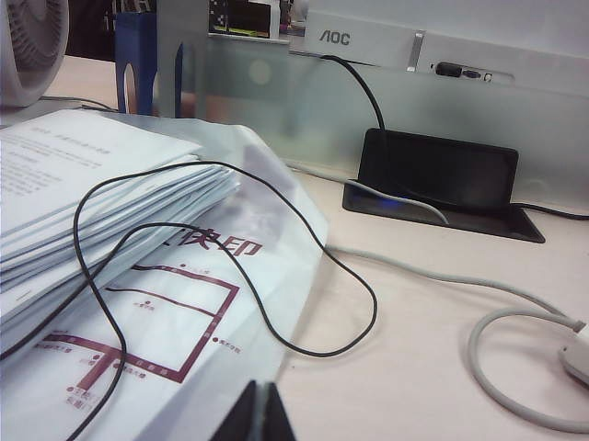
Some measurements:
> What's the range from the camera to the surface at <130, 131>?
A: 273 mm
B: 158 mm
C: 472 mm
C
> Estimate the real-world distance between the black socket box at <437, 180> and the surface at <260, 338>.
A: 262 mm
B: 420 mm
B
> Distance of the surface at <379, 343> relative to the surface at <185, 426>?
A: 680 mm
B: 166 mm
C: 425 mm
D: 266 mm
B
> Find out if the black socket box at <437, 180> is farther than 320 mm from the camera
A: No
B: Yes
B
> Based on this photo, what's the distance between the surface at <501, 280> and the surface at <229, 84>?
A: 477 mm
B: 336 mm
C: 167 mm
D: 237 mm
A
